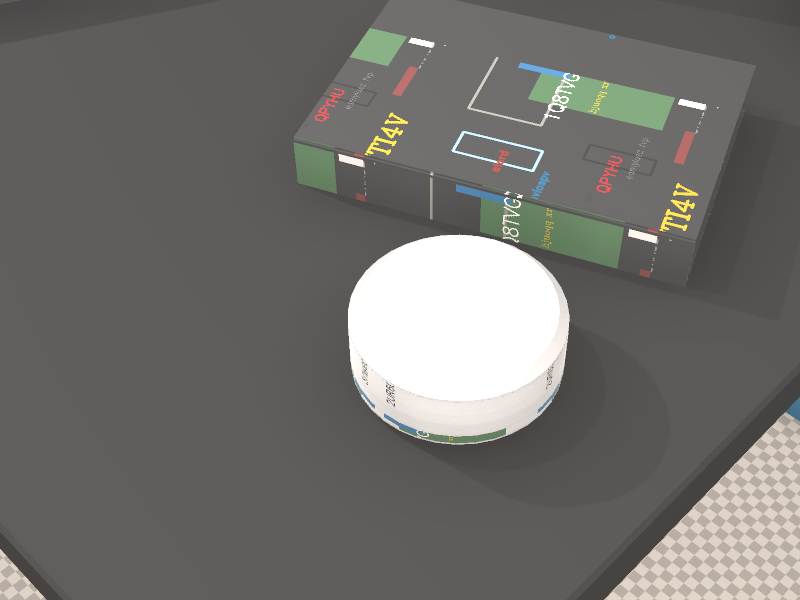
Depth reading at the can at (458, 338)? 46.4 cm.
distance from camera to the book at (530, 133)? 55.3 cm.
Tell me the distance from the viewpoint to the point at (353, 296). 48.3 cm.
